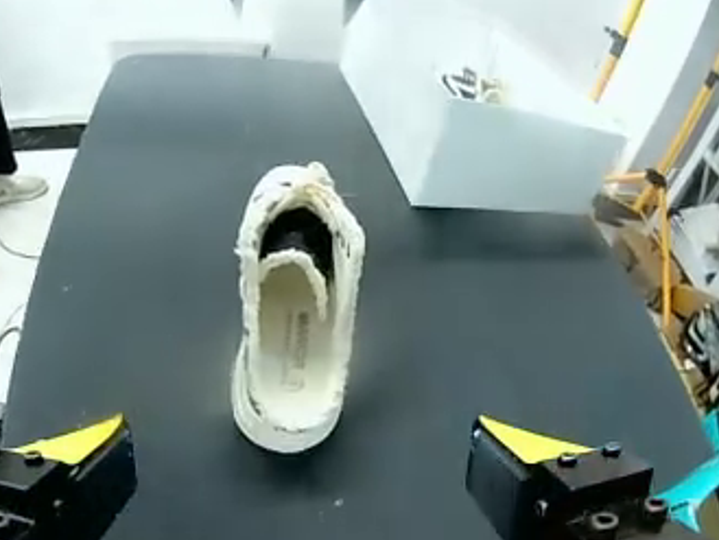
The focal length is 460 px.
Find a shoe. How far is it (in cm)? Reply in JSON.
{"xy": [300, 304], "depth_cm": 31.9}
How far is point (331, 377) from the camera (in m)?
0.299
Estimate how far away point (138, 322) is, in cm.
35.2
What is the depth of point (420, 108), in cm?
47.6
